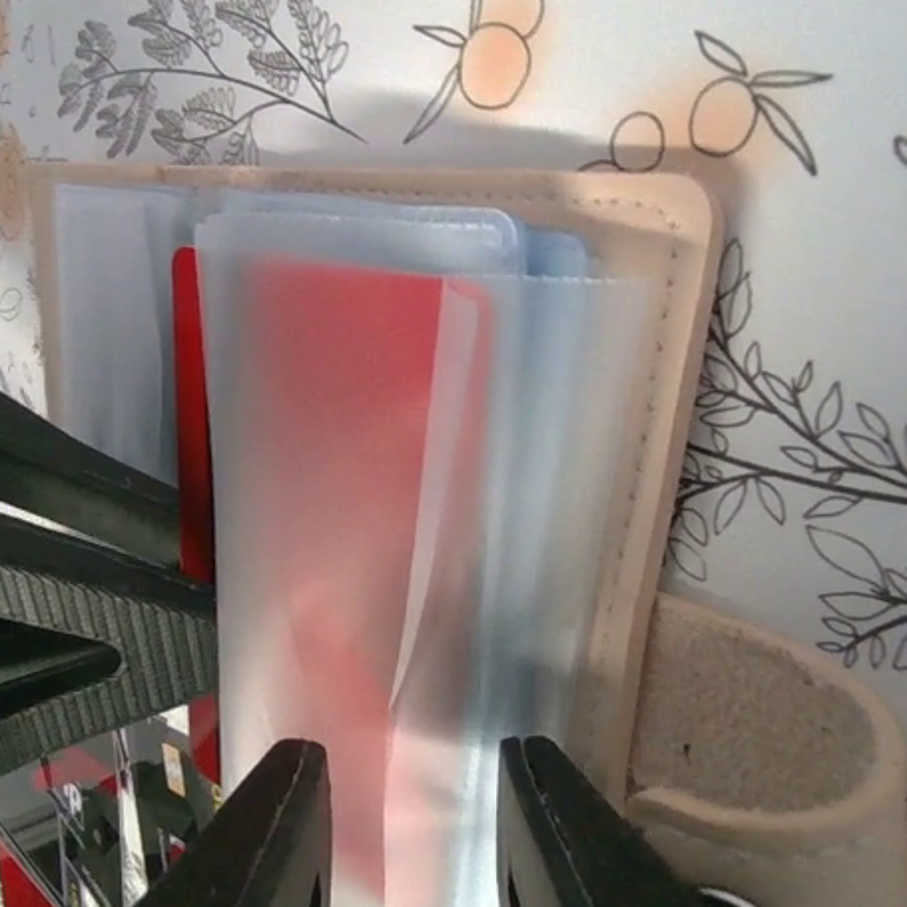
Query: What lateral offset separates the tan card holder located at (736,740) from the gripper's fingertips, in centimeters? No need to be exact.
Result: Right: 3 cm.
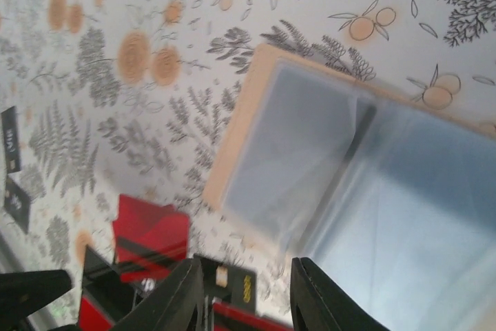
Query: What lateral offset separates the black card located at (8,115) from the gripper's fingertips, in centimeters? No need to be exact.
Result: Left: 33 cm.
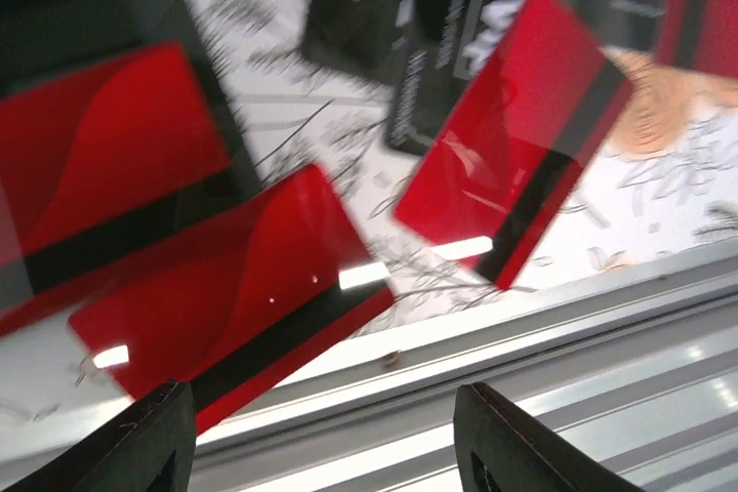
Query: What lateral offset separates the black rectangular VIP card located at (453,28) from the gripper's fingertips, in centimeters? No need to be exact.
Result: Right: 4 cm.
